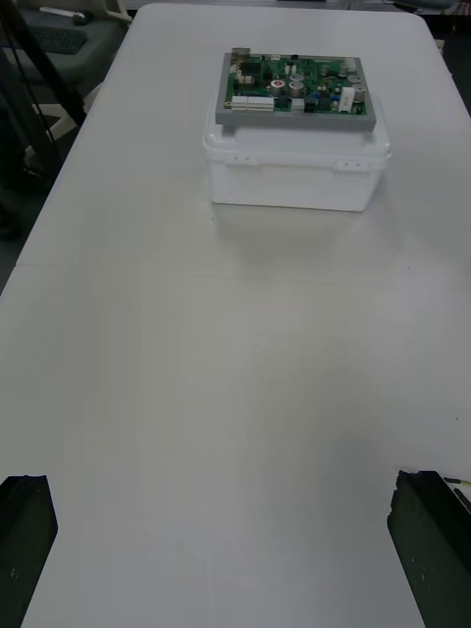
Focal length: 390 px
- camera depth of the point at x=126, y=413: 42 centimetres
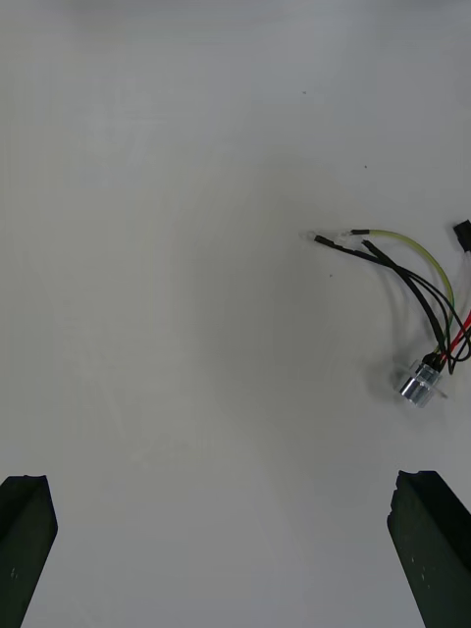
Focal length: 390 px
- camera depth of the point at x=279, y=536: 29 centimetres
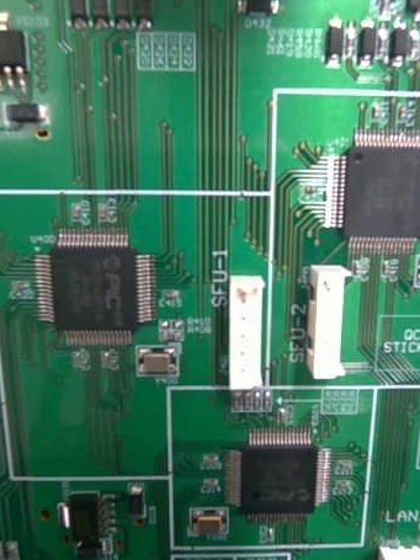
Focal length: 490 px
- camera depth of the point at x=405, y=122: 5 centimetres
